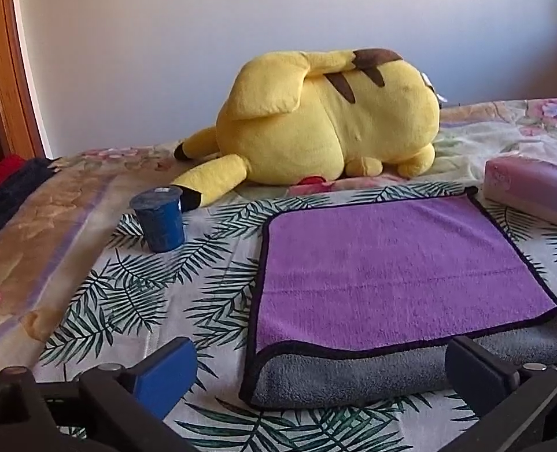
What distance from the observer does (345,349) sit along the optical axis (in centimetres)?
32.5

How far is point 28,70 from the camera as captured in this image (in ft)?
5.290

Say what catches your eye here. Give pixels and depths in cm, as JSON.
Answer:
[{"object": "leaf-print cloth", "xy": [133, 293], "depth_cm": 46.1}, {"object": "blue cup", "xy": [160, 218], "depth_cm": 51.4}, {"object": "tissue pack", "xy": [543, 188], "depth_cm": 47.1}, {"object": "yellow plush toy", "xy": [331, 119], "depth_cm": 69.8}]

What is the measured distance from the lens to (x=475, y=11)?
4.899 ft

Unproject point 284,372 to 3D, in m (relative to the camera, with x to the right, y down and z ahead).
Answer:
(0.003, 0.105, 0.297)

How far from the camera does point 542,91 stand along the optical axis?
161.5 cm

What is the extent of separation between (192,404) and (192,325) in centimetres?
10.4

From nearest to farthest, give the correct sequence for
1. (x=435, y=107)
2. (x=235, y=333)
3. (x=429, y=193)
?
1. (x=235, y=333)
2. (x=429, y=193)
3. (x=435, y=107)

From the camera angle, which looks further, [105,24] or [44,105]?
[44,105]

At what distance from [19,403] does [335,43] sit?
5.663 ft

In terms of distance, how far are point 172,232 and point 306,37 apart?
1.323 m

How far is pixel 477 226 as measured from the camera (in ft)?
1.597

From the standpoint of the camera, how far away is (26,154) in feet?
5.332

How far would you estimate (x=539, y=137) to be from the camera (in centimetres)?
81.6

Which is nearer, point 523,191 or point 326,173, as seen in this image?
point 523,191

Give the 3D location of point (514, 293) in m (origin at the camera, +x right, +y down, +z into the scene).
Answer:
(0.226, 0.064, 0.367)

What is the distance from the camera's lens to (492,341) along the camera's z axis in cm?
30.5

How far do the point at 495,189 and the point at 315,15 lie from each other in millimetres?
1286
